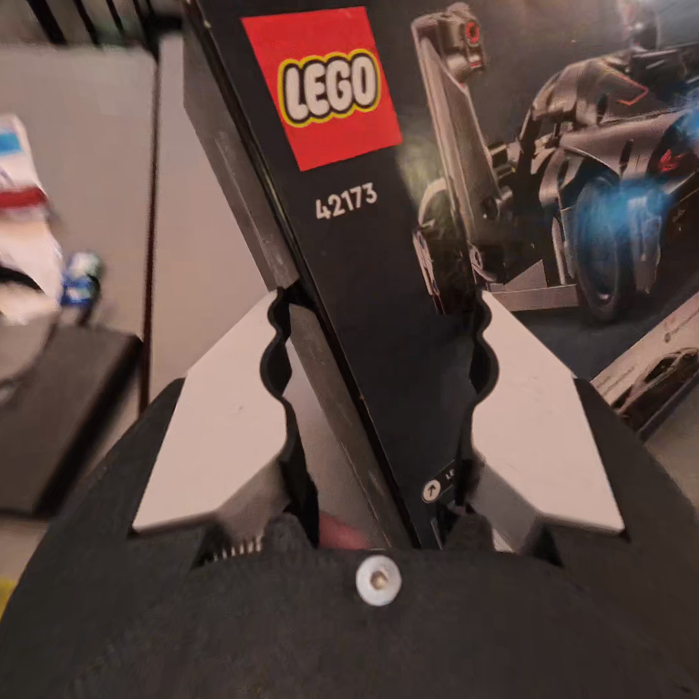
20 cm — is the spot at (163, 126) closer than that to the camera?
no
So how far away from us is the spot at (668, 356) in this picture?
Approximately 20.2 cm.
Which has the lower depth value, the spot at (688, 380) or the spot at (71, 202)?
The spot at (688, 380) is the nearer one.
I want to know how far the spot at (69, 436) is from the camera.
The depth is 26.0 cm.
